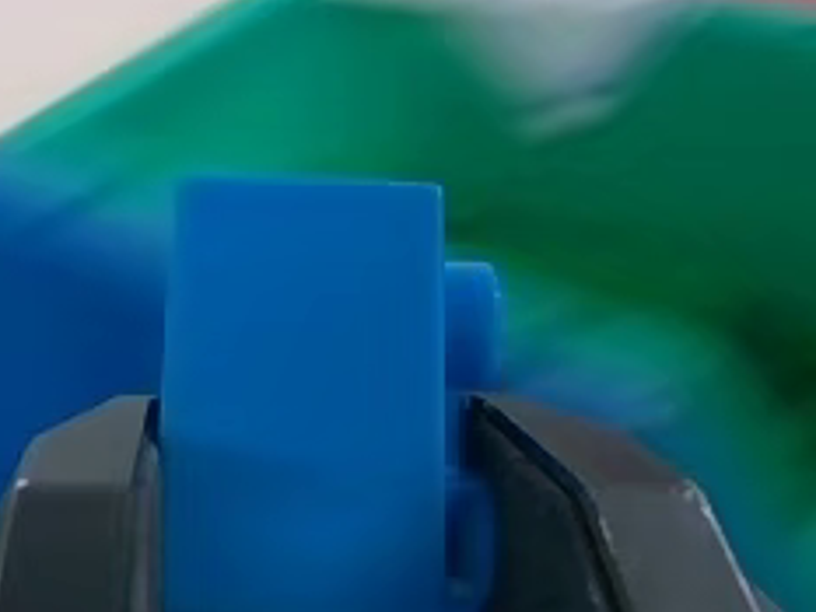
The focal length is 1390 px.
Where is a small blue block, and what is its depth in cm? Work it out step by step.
Location: (313, 400)
Endpoints: (162, 402), (446, 402)
Size in the image = 446 - 162 = 284 px
Physical size: about 1.9 cm
Distance = focal length * physical size / size in the image = 1390 * 1.9 / 284 = 9.3 cm
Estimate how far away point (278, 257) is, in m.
0.094
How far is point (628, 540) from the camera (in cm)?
7.2
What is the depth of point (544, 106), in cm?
30.9
